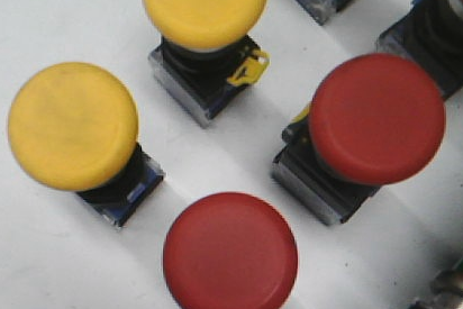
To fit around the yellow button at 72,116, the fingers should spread 0.037 m.
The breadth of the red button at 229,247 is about 0.038 m.
